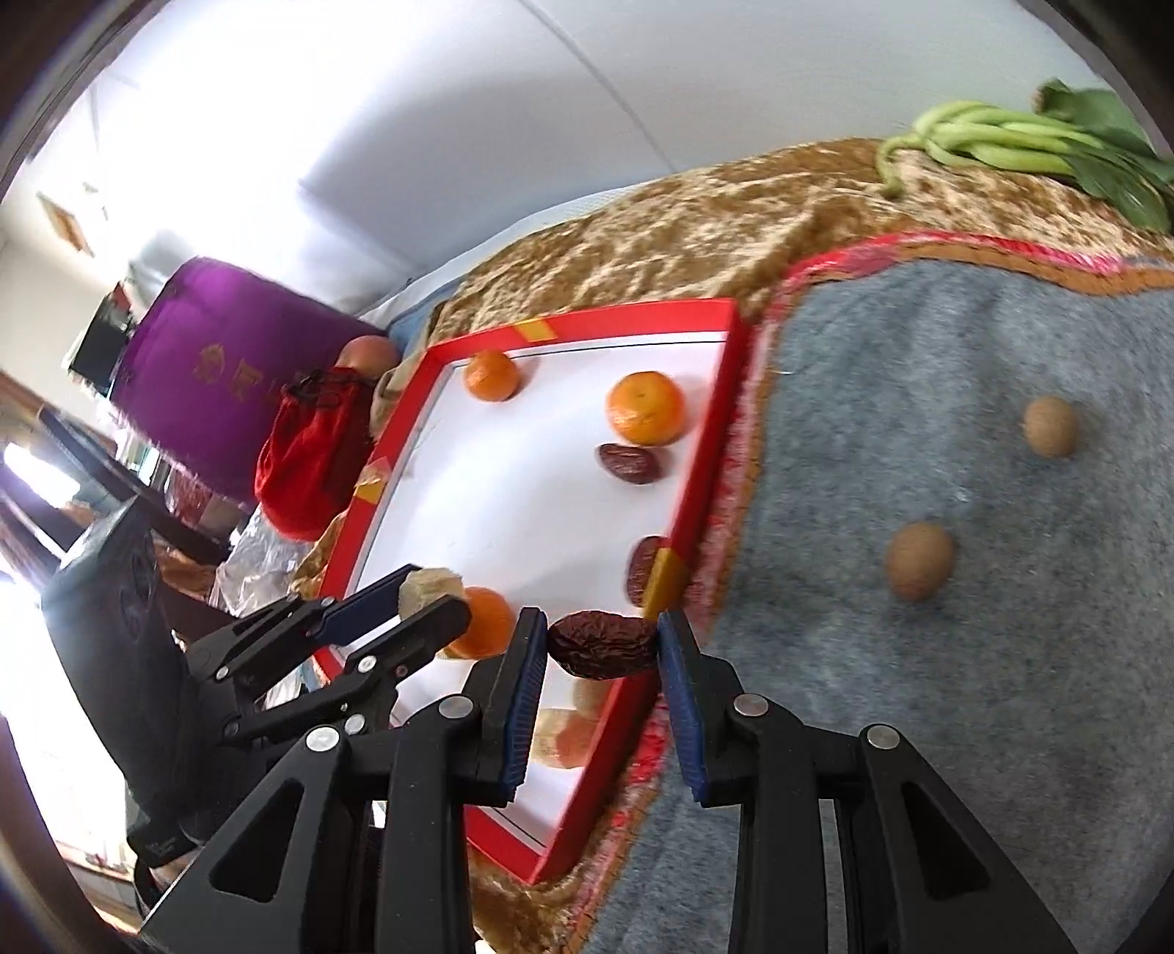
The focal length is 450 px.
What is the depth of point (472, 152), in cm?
30.8
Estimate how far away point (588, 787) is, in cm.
14.2
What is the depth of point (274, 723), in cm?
10.9
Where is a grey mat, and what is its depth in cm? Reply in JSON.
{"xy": [954, 696], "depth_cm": 10.0}
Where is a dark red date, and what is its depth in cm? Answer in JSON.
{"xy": [604, 646], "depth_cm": 11.3}
